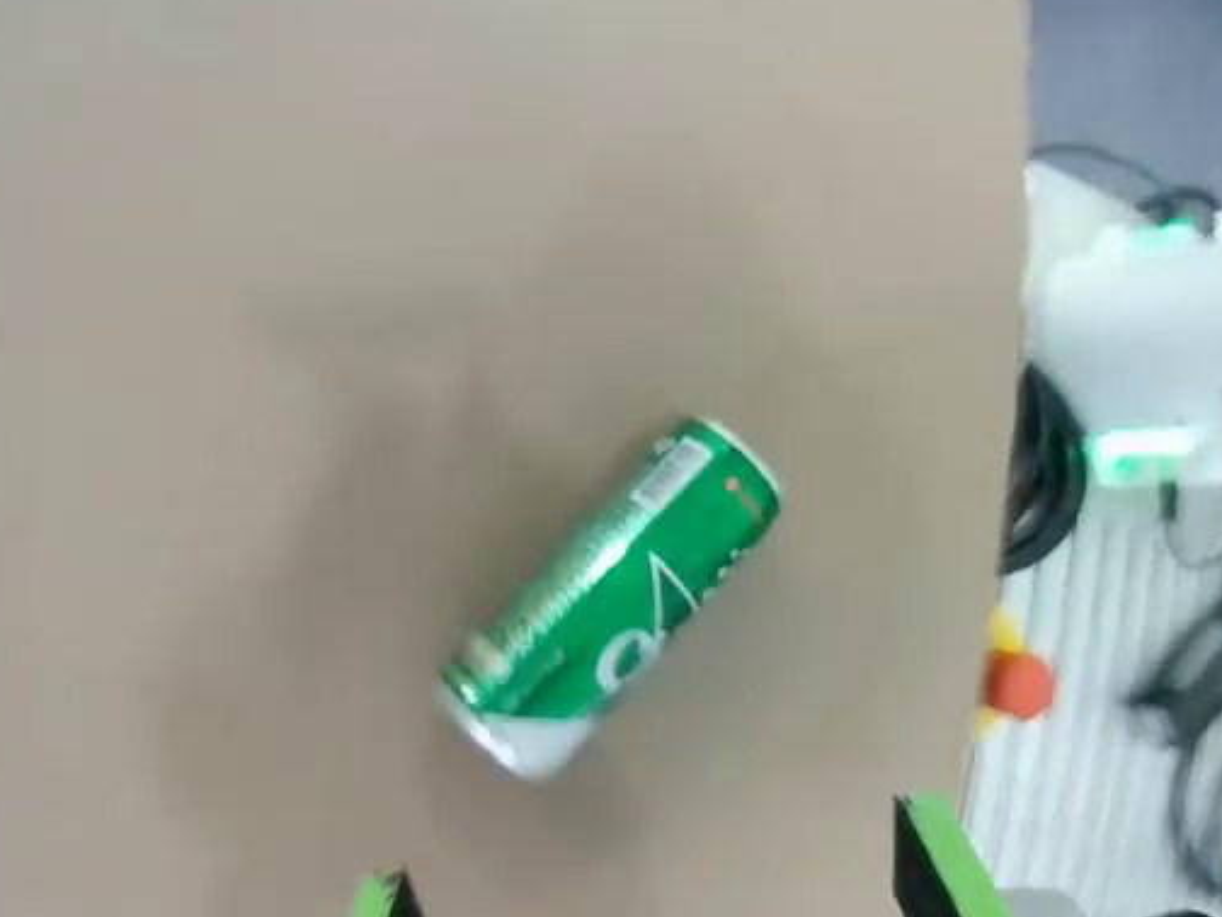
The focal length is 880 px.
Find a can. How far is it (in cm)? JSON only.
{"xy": [614, 593], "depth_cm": 28.7}
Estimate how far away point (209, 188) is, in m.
0.288
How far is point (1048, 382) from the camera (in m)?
0.501
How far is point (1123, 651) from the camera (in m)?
0.560
